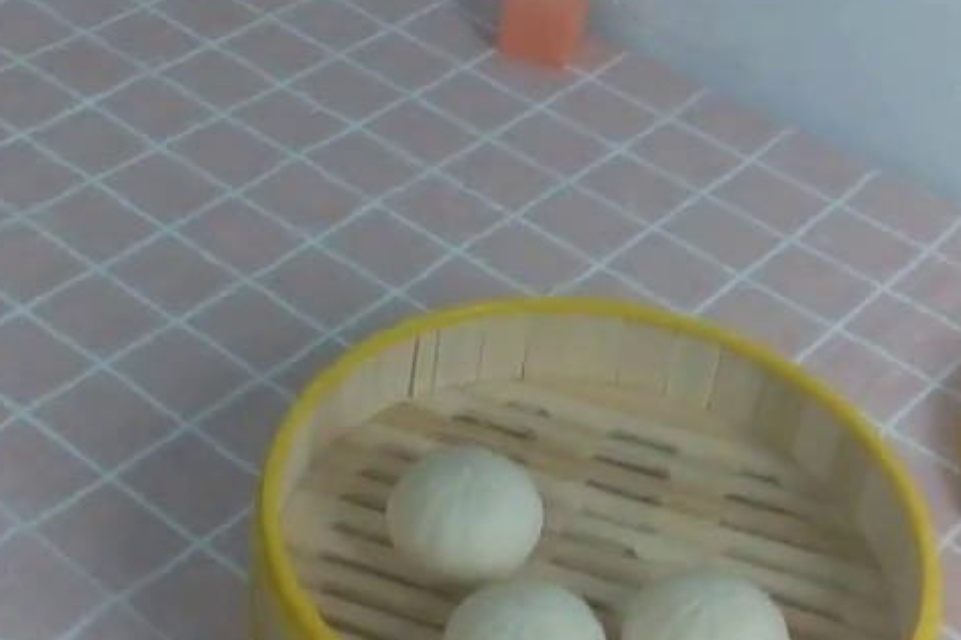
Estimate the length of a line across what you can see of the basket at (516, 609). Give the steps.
Real size ≈ 21.5 cm
Edge pixels: (254, 609), (937, 609)
Size in pixels = 937 - 254 = 683 px
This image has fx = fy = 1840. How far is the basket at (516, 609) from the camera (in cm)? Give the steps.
Distance from the camera = focal length · real size / size in pixels = 1840 · 21.5 / 683 = 57.9 cm
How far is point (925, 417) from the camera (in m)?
0.752
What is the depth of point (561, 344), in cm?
69.0
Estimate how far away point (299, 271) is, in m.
0.796
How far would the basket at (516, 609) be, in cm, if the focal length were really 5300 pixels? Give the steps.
Distance from the camera = focal length · real size / size in pixels = 5300 · 21.5 / 683 = 166.8 cm
